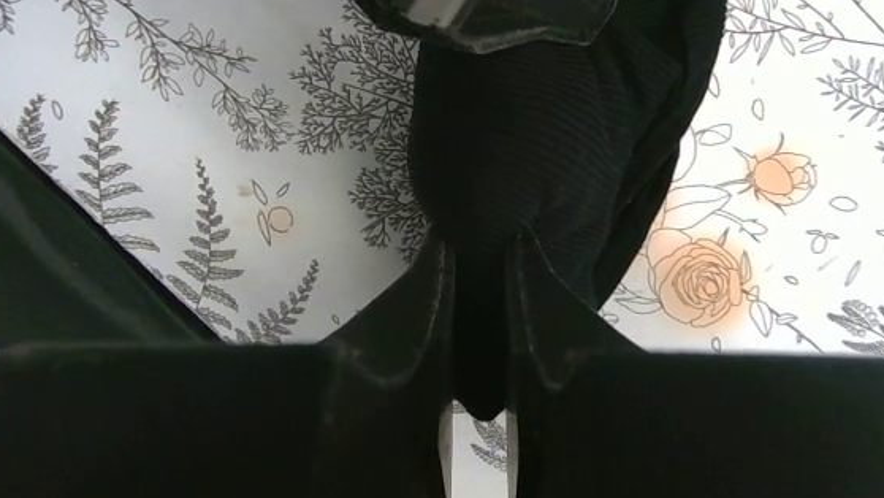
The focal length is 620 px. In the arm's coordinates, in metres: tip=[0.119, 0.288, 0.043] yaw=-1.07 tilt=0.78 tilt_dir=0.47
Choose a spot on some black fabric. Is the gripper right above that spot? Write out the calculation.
Black fabric: pixel (544, 137)
Where the gripper would land: (484, 239)
Offset right in the image ≈ 0.012 m
Offset up in the image ≈ 0.026 m
Image right, in the arm's axes = (cos(yaw), sin(yaw)) = (cos(-1.07), sin(-1.07)) = (0.480, -0.877)
Image up, in the arm's axes = (-sin(yaw), cos(yaw)) = (0.877, 0.480)
Move = offset right × image right + offset up × image up = 0.012 × (0.480, -0.877) + 0.026 × (0.877, 0.480) = (0.029, 0.002) m
Goal = tip + move = (0.119, 0.288) + (0.029, 0.002) = (0.148, 0.290) m
Length of the move = √(0.029² + 0.002²) = 0.029 m
Lined up (within 0.02 m)? 0.029 ≥ 0.02, so no
